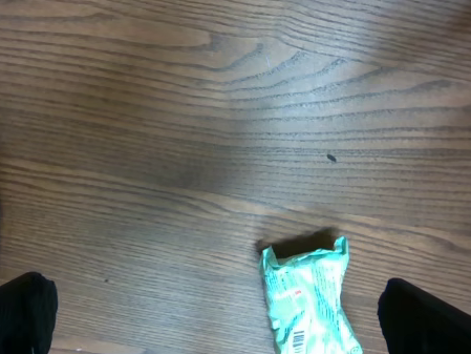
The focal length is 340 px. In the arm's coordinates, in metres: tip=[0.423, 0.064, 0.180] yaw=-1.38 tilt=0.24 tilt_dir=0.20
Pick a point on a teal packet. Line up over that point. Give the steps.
Teal packet: pixel (314, 336)
Where the gripper would land: (213, 166)
Gap right in the image ≈ 0.085 m
Gap up in the image ≈ -0.140 m
Image right, in the arm's axes = (cos(yaw), sin(yaw)) = (cos(-1.38), sin(-1.38)) = (0.190, -0.982)
Image up, in the arm's axes = (-sin(yaw), cos(yaw)) = (0.982, 0.190)
Move = gap right × image right + gap up × image up = 0.085 × (0.190, -0.982) + (-0.140) × (0.982, 0.190) = (-0.121, -0.110) m
New position = tip + move = (0.423, 0.064) + (-0.121, -0.110) = (0.302, -0.046) m
Length of the move = √((-0.121)² + (-0.110)²) = 0.164 m
Lined up before the move (within 0.02 m)? 0.164 ≥ 0.02, so no
